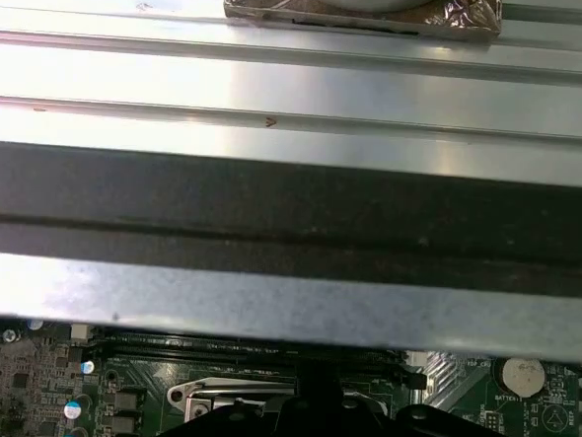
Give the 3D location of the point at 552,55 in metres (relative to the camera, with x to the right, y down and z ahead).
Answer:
(0.155, -0.096, 0.231)

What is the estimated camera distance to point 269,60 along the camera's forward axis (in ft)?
0.753

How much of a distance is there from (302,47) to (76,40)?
0.132m

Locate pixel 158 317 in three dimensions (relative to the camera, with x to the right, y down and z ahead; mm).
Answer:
(-14, 10, 41)

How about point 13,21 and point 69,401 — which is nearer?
point 69,401

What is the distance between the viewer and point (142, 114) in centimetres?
22.5

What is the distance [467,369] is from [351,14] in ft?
0.649

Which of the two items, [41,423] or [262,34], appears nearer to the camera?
[41,423]

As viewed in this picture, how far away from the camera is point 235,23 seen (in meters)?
0.232

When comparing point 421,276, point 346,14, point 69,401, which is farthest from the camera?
point 346,14

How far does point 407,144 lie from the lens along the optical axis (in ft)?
0.735

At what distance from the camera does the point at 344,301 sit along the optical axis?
0.134 feet

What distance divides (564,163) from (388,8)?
13.3 cm

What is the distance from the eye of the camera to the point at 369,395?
18.1 cm

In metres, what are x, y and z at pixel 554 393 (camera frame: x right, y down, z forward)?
(0.126, 0.083, 0.182)

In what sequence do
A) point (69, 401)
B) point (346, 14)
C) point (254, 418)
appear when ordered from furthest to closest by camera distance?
1. point (346, 14)
2. point (69, 401)
3. point (254, 418)

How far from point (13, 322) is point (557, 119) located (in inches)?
12.17

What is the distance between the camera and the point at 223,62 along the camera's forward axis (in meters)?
0.229

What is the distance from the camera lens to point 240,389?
7.07 inches

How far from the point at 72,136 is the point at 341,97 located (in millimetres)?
156

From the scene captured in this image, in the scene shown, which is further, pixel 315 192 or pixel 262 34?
pixel 262 34

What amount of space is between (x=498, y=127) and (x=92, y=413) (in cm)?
26.0

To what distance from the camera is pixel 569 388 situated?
18.3 centimetres
